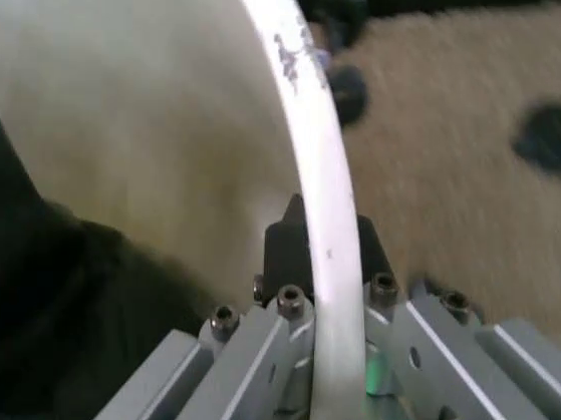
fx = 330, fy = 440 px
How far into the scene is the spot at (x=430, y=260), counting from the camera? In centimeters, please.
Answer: Roughly 31.2 centimeters.
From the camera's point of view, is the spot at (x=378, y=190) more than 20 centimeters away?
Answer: Yep.
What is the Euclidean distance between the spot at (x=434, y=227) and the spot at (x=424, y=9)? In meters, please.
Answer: Roughly 0.192 meters.
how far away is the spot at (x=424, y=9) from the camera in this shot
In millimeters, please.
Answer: Roughly 371 millimeters.
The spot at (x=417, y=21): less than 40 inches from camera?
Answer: Yep.
